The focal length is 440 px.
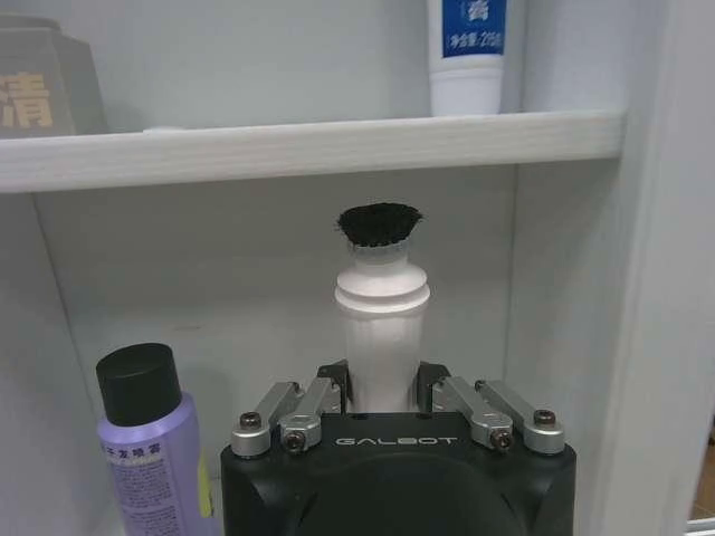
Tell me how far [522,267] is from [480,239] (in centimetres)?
2.9

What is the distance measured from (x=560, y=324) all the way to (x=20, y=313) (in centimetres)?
26.5

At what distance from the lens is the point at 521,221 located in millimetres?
254

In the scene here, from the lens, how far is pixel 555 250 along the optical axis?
0.703 ft

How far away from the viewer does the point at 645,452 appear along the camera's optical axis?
0.182 m

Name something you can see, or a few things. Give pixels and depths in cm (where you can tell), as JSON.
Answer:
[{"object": "purple bottle", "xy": [145, 447], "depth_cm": 20.2}, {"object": "white bottle", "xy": [380, 325]}]

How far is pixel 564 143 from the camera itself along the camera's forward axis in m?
0.161

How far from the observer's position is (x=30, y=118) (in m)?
0.166

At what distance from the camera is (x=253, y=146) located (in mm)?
150

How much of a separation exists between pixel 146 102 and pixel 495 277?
0.218 meters

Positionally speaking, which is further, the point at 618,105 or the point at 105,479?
the point at 105,479

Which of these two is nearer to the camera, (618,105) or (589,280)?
(618,105)

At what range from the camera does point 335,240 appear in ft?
0.839

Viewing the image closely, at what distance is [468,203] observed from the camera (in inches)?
10.10

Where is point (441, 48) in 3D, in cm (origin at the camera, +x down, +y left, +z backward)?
(-9.9, -3.6, -19.3)

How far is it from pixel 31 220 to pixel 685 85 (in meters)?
0.290

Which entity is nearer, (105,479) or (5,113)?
(5,113)

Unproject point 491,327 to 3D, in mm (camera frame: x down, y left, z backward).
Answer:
(35, -85, -284)
